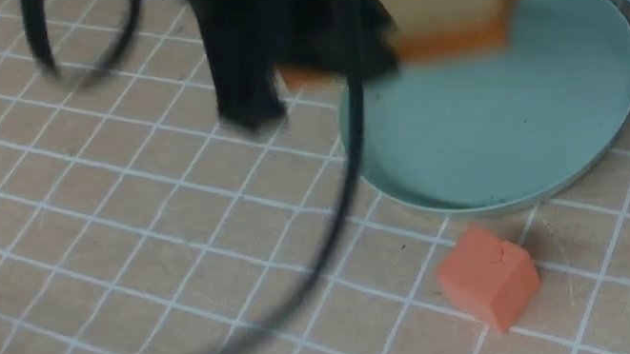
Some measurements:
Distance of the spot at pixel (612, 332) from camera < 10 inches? No.
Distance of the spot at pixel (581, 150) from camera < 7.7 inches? No.
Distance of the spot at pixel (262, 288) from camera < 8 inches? No.
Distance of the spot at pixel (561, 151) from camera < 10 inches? No.
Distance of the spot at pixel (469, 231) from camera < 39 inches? Yes.
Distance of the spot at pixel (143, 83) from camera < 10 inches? No.
